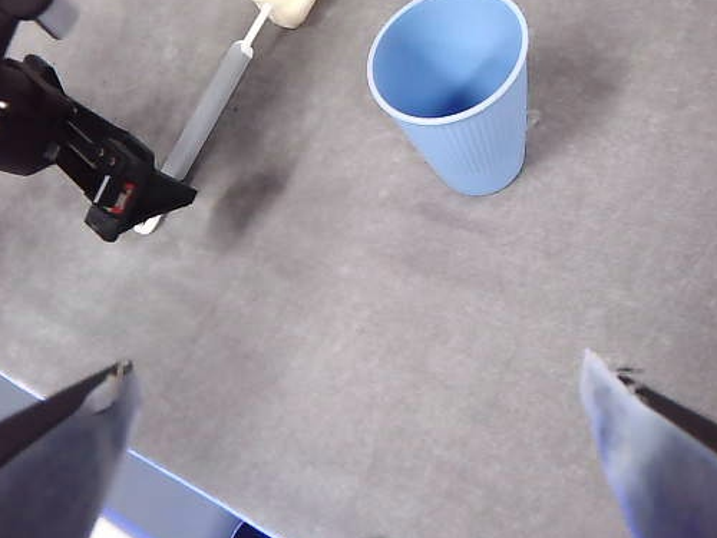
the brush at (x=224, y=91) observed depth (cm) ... 50.4
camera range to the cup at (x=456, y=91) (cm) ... 39.7
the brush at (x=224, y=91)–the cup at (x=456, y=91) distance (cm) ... 19.9
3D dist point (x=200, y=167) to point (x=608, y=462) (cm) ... 42.9
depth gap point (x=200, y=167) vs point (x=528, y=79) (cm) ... 6.8
